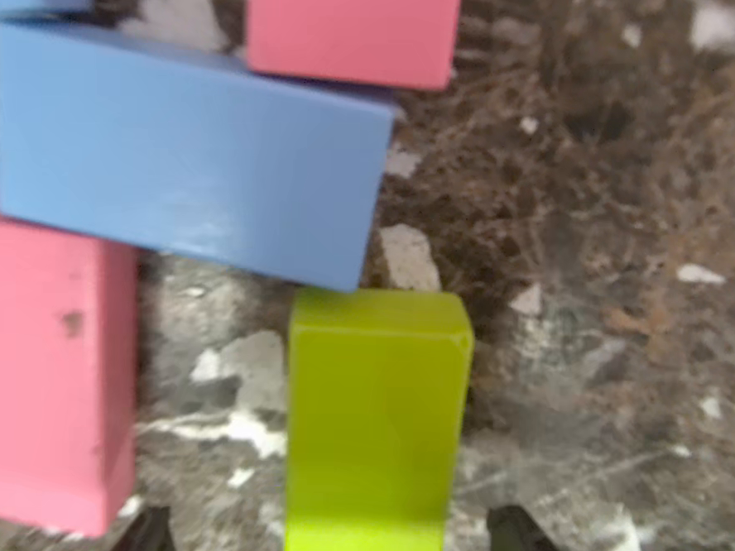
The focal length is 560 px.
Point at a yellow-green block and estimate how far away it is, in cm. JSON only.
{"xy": [370, 455], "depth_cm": 9.8}
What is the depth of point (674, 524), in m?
0.115
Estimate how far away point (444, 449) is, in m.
0.097
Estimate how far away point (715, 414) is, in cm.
10.6
